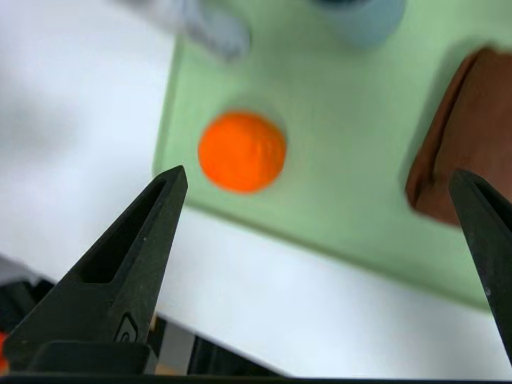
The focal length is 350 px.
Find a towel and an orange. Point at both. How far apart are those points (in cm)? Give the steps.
Towel: at (510, 97), depth ≈ 22.5 cm
Orange: at (242, 145), depth ≈ 27.9 cm
Gap in the image plane ≈ 18.3 cm
Depth gap = 27.9 − 22.5 = 5.4 cm
Total distance = √(gap in the image plane² + depth gap²) = √(18.3² + 5.4²) = 19.1 cm
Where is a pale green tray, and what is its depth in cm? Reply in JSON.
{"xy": [351, 100], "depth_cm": 31.6}
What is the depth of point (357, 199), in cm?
32.2
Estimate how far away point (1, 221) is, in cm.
48.9
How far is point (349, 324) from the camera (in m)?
0.34
